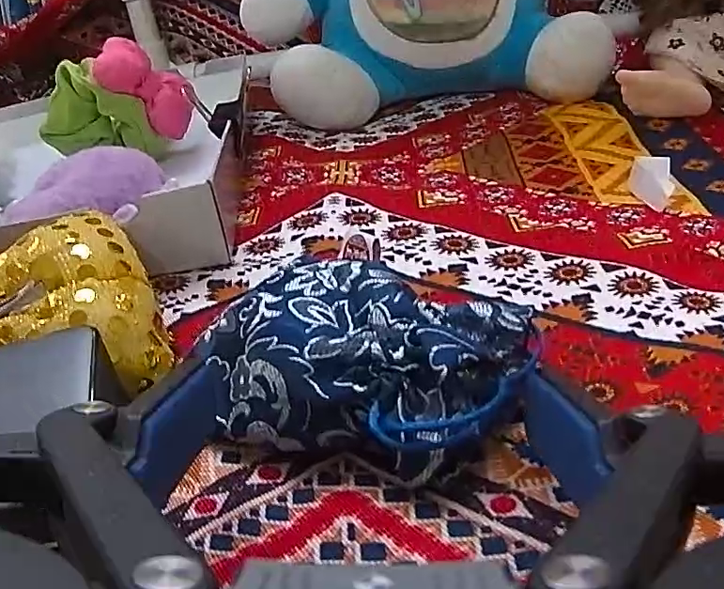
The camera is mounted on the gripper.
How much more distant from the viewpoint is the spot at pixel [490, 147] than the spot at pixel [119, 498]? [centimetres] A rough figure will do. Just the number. 26
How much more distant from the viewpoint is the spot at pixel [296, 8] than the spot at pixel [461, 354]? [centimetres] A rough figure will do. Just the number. 21
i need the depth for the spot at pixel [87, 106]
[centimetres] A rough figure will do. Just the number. 34
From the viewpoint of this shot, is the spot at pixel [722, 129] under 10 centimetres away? No.
